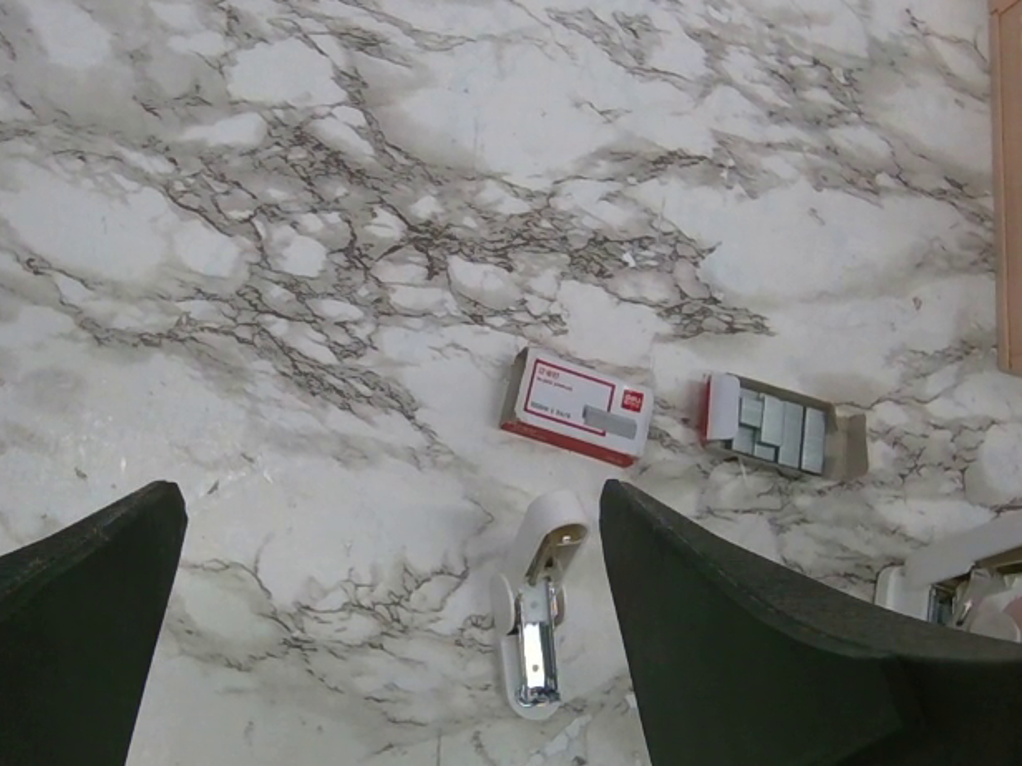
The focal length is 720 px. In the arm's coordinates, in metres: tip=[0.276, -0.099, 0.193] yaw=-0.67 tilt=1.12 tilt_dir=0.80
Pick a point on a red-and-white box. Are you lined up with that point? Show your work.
Red-and-white box: pixel (571, 407)
Going straight down, the gripper lands at: (316, 543)
Gap right in the picture ~ 0.116 m
Gap up in the picture ~ 0.064 m
Picture right, in the arm's axes = (cos(yaw), sin(yaw)) = (cos(-0.67), sin(-0.67)) = (0.784, -0.621)
Picture up, in the arm's axes = (-sin(yaw), cos(yaw)) = (0.621, 0.784)
Move = gap right * picture right + gap up * picture up = 0.116 * (0.784, -0.621) + 0.064 * (0.621, 0.784) = (0.131, -0.022) m
New position = tip + move = (0.276, -0.099) + (0.131, -0.022) = (0.407, -0.121) m
Distance to move = sqrt(0.131**2 + (-0.022)**2) = 0.133 m
Lined up (within 0.02 m)? 0.133 >= 0.02, so no
